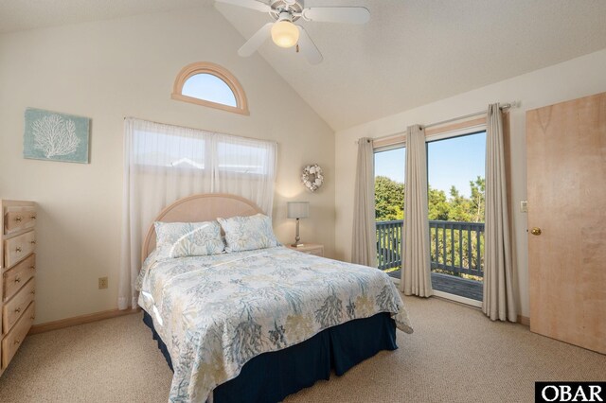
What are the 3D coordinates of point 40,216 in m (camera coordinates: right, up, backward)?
(-2.43, -0.14, -2.52)

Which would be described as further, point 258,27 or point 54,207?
point 258,27

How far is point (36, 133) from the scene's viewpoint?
2510mm

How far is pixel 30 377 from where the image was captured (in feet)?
6.02

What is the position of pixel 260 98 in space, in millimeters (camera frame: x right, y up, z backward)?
(-614, 1498, -3975)

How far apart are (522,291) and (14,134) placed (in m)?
5.04

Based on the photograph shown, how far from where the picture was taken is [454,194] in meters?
3.91

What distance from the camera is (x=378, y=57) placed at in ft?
10.6

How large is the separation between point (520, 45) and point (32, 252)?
478cm

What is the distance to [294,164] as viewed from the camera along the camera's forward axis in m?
4.32

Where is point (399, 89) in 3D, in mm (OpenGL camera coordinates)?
(1243, 1451, -3527)

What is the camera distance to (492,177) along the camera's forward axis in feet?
9.45

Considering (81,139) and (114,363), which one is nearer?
(114,363)

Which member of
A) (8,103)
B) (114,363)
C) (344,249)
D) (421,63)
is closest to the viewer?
(114,363)

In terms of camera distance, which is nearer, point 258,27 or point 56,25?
point 56,25

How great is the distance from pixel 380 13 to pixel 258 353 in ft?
10.5

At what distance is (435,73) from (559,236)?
2.06m

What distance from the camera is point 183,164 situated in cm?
326

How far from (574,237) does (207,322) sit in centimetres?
297

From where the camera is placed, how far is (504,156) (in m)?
2.82

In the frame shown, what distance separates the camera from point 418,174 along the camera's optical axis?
3.50 m

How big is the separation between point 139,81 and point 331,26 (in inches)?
88.8

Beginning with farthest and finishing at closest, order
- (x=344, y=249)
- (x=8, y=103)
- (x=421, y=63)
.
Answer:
(x=344, y=249) > (x=421, y=63) > (x=8, y=103)
